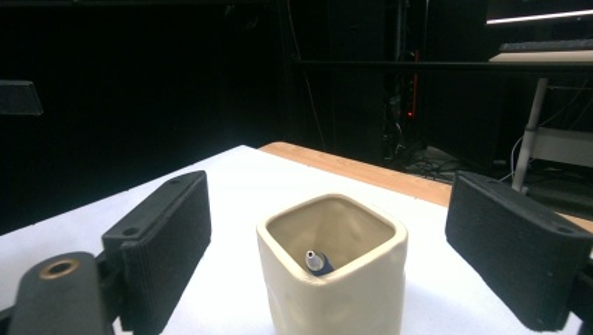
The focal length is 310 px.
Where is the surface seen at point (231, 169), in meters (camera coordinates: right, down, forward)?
(-0.120, 0.004, 0.563)

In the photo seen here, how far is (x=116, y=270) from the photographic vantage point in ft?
0.205

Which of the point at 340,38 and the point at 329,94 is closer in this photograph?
the point at 340,38

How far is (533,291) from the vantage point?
0.069 meters

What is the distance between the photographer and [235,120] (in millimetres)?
1428

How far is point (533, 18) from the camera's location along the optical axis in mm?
1203

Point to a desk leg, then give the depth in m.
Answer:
(526,140), 1.352 m

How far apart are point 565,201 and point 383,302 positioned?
1.772 meters

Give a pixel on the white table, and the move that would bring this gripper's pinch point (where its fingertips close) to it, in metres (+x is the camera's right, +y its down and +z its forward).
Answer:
(86, 237), offset (-0.286, 0.087, 0.284)

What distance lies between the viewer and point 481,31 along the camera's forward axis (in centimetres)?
153.4

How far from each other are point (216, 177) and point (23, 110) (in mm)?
316

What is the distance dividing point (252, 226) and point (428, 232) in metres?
0.215

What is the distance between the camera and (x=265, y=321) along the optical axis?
26.2 cm

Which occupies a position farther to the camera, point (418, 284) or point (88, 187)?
point (88, 187)

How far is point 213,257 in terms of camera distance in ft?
1.130

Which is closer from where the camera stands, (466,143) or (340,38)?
(340,38)

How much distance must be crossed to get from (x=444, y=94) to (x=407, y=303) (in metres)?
1.757

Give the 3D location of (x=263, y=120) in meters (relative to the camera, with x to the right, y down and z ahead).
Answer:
(-0.166, -0.236, 1.540)

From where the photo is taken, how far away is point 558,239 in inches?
2.48
